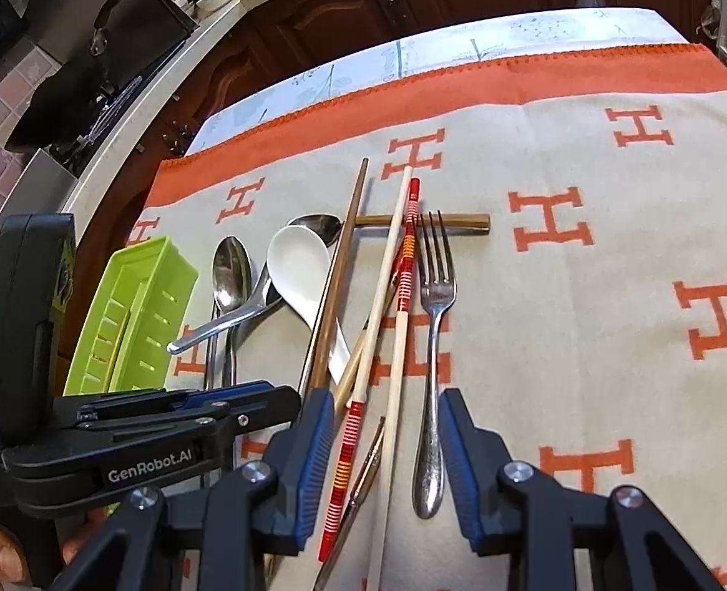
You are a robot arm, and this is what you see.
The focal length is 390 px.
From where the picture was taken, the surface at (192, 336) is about 233 mm away.
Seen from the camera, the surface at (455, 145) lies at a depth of 259 mm.
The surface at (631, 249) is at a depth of 170 mm.
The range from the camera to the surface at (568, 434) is 146 mm.
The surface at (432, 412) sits 179 mm from the camera.
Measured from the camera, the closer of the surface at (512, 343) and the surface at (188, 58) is the surface at (512, 343).
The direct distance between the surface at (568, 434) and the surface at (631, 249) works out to 106 mm.
